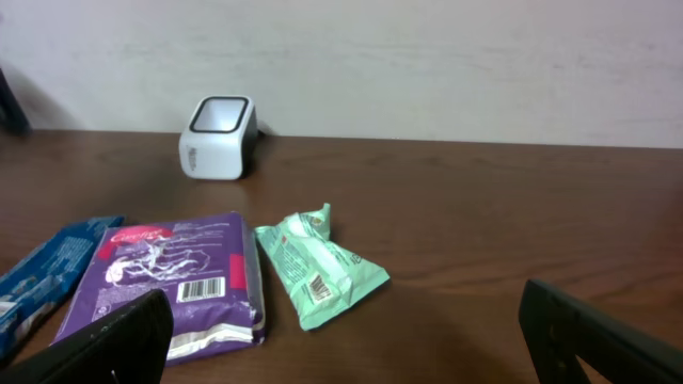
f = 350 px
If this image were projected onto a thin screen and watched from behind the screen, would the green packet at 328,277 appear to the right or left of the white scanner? Left
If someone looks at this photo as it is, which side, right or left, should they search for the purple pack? Left
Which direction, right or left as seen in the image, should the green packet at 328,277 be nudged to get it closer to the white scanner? Left
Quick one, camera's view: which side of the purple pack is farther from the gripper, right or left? Left
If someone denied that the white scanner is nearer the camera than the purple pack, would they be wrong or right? Right
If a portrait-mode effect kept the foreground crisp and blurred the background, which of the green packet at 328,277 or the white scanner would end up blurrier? The white scanner
